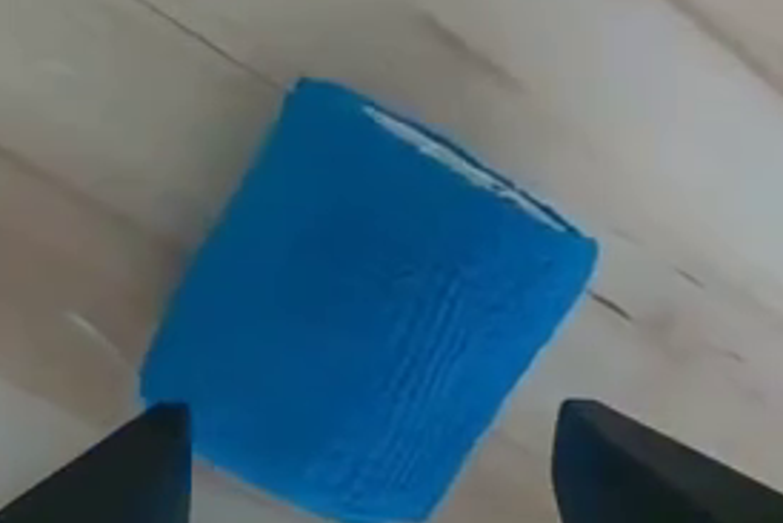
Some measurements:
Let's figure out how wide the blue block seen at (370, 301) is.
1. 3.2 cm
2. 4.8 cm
2.
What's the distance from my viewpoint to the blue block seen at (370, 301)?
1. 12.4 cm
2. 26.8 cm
1.
